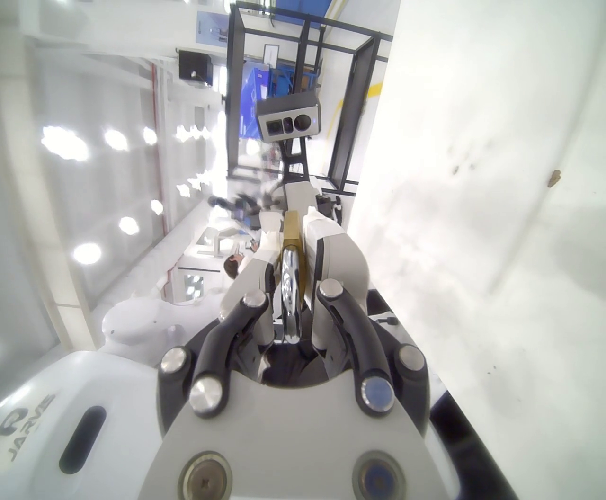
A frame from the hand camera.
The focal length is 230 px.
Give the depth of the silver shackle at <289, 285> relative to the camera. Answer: 10.4 centimetres.
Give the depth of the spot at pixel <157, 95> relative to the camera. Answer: 425.7 centimetres.
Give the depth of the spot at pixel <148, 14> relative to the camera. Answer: 313.4 centimetres.
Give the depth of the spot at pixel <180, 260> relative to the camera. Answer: 524.4 centimetres.
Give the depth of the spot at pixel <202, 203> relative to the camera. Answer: 579.8 centimetres.
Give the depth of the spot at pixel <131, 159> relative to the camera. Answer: 431.6 centimetres.
